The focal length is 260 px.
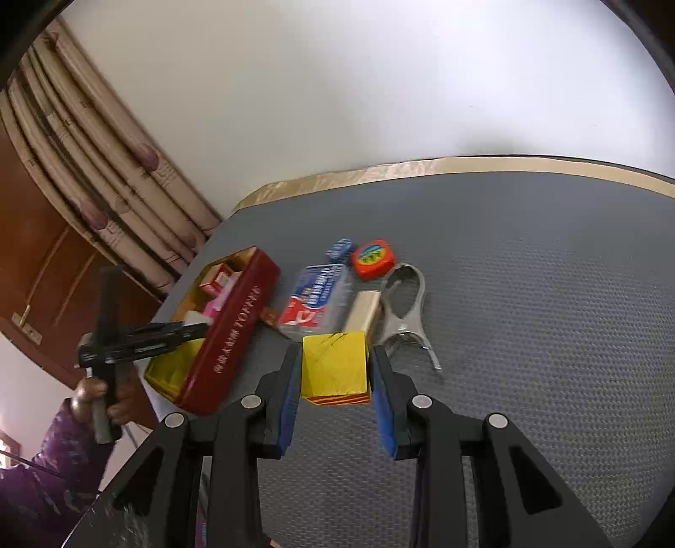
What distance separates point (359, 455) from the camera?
0.578 feet

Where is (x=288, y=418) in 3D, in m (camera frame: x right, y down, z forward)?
(-0.016, 0.044, 0.079)

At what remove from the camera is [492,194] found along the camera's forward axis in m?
0.276

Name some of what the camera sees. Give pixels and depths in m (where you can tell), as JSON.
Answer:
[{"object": "blue-red label", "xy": [319, 299], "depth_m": 0.256}, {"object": "metal clamp", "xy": [405, 312]}, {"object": "yellow block", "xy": [336, 369], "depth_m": 0.114}, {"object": "red box", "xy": [230, 333], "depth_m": 0.283}, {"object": "orange tape measure", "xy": [373, 257], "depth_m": 0.281}, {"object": "beige block", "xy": [365, 312], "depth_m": 0.239}]

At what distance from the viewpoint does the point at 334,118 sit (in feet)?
1.387

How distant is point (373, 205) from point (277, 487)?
382 millimetres

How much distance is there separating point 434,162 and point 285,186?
1.216 feet

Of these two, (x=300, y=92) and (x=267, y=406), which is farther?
(x=300, y=92)

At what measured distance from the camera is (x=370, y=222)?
1.175 feet

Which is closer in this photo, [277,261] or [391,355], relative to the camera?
[391,355]

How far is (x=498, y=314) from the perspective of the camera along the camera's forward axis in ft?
0.626

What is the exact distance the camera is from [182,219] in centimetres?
82.8

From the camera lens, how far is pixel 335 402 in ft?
0.393

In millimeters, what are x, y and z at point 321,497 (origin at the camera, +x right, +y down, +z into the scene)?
(-12, 173, 163)

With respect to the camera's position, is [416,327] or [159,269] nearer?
[416,327]

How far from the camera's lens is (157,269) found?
2.569ft

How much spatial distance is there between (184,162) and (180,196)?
0.135 m

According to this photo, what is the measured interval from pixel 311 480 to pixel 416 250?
26.0 cm
